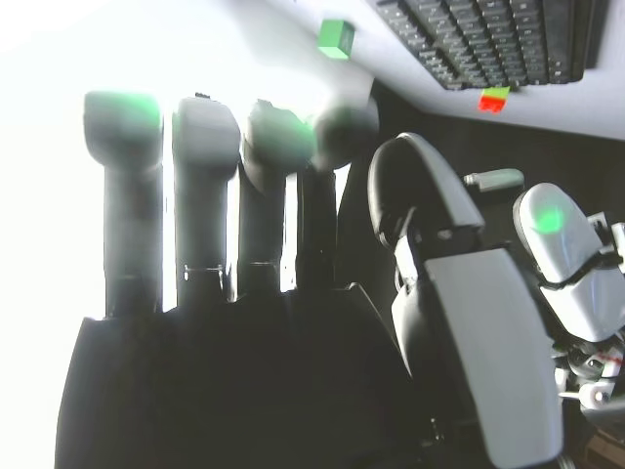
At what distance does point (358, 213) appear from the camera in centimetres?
60.7

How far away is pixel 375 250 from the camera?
62.9cm

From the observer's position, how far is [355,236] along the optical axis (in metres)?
0.620
